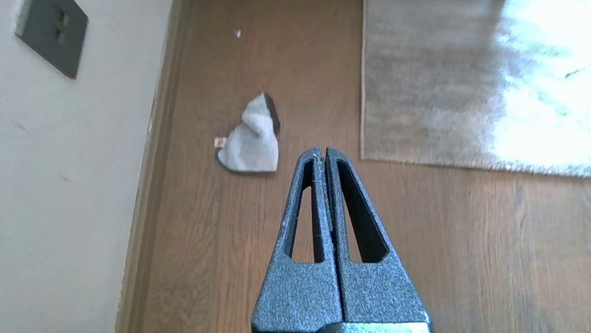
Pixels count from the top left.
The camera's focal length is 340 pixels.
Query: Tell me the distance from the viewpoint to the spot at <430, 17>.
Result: In camera coordinates, the spot at <430, 17> has a depth of 80.1 cm.
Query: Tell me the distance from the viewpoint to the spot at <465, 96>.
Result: In camera coordinates, the spot at <465, 96> has a depth of 75.6 cm.
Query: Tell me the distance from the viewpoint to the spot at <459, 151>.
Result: In camera coordinates, the spot at <459, 151> has a depth of 72.5 cm.
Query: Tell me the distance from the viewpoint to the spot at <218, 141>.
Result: In camera coordinates, the spot at <218, 141> has a depth of 71.1 cm.
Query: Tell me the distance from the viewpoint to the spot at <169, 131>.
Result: In camera coordinates, the spot at <169, 131> has a depth of 70.6 cm.
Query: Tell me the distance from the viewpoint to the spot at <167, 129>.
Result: In camera coordinates, the spot at <167, 129> has a depth of 69.5 cm.
